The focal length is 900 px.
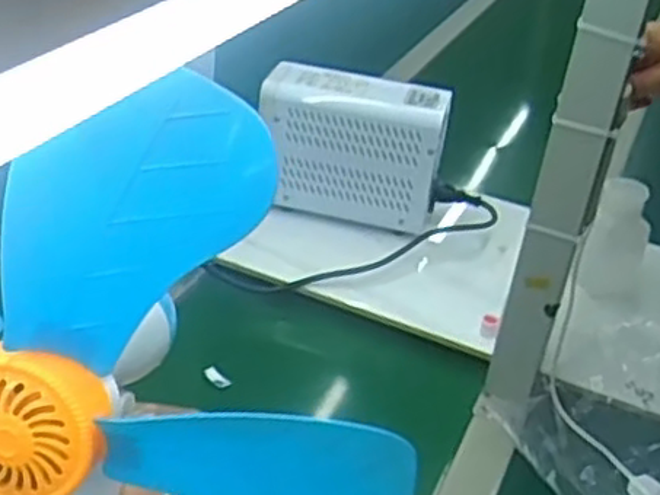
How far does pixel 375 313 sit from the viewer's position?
850mm

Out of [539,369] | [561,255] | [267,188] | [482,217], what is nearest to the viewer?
[267,188]

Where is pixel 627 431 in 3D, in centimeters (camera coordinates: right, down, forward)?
(24.7, 15.3, 76.1)

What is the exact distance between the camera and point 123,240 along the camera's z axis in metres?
0.347

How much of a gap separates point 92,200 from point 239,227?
57mm

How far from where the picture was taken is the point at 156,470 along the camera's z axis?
367mm

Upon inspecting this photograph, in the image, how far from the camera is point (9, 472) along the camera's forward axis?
0.359 m

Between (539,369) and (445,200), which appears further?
(445,200)

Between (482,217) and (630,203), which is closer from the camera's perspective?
(630,203)

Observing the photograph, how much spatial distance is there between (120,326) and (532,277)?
434 millimetres

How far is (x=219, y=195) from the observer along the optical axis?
341 mm

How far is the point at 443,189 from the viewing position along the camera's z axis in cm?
99.4

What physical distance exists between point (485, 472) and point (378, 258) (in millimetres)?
302

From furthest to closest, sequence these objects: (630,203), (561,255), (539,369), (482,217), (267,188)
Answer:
(482,217), (630,203), (539,369), (561,255), (267,188)

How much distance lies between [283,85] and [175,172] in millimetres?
609

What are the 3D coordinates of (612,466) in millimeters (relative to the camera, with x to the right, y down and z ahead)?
(226, 175, 732)

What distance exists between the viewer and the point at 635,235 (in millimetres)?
901

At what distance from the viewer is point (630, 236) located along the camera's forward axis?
901 millimetres

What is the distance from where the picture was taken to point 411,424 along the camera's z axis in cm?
86.5

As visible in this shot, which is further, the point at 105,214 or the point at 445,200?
the point at 445,200

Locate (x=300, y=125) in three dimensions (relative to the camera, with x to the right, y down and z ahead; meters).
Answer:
(-0.030, -0.127, 0.938)

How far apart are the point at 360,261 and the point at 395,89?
181mm

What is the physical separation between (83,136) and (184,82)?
0.042 metres
